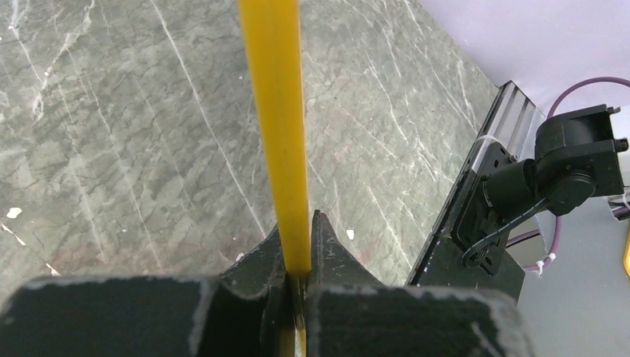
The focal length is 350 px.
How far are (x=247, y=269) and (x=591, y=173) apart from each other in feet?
1.161

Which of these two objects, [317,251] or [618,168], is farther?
[618,168]

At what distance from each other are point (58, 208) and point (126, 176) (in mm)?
44

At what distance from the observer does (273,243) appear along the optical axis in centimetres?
10.4

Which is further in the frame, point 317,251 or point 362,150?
point 362,150

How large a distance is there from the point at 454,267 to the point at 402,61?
0.929ft

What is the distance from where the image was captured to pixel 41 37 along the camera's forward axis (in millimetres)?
261

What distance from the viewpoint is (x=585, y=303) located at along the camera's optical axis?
45.5 centimetres

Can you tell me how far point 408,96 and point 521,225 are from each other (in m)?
0.234

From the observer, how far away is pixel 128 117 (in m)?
0.267

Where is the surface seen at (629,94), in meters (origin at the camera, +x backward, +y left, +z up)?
(-0.529, -0.500, 0.133)

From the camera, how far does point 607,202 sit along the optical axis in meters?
0.609

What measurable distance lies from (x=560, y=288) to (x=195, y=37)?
53.0cm

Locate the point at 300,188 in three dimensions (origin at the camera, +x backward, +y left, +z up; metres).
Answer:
(-0.064, 0.003, -0.002)

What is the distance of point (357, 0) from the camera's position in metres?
0.481

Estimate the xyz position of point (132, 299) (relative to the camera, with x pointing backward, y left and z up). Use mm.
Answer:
(-33, 17, -12)

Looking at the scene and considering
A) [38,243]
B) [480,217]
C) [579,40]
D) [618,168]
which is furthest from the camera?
[579,40]

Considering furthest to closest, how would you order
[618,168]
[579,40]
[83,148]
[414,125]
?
1. [579,40]
2. [414,125]
3. [618,168]
4. [83,148]

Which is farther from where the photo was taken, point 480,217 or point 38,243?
point 480,217

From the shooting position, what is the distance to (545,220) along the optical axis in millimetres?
485

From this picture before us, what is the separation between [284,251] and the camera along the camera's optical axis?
81mm

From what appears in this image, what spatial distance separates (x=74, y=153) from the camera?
0.789 ft

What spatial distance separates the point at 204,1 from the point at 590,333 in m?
0.611
